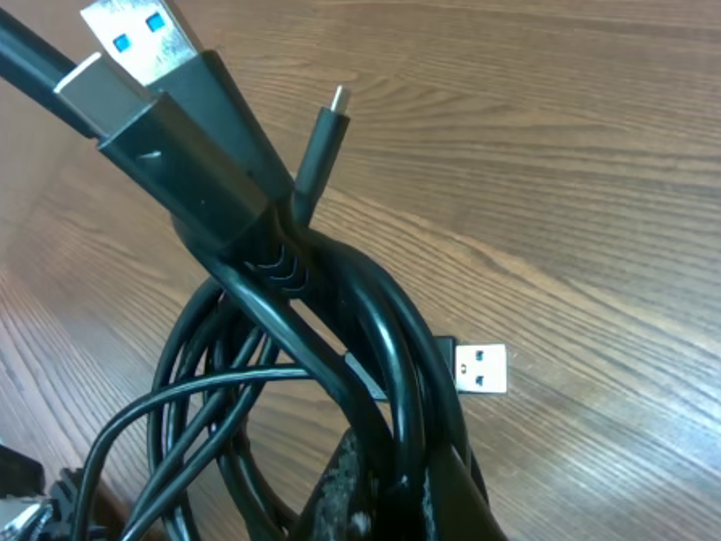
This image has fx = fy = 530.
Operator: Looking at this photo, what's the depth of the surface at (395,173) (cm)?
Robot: I'd say 47.1 cm.
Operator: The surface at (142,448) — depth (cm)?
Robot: Looks like 52.7 cm.
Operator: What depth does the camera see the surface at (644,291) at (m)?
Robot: About 0.323 m.
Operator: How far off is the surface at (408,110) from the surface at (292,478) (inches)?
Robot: I get 13.3 in.
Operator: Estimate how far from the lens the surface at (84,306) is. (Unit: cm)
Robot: Maybe 66.7 cm.
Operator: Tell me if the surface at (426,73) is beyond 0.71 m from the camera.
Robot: no
